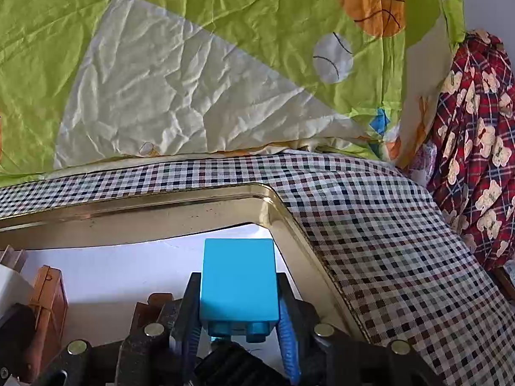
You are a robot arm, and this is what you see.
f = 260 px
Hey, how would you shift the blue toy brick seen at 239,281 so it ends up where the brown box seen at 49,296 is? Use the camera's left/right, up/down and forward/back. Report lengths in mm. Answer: left by 105 millimeters / down by 18 millimeters / forward by 8 millimeters
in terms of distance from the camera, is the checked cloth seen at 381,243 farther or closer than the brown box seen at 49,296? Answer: farther
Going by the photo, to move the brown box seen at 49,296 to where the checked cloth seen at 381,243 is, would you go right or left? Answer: right
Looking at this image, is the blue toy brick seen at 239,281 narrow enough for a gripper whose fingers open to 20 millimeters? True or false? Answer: false
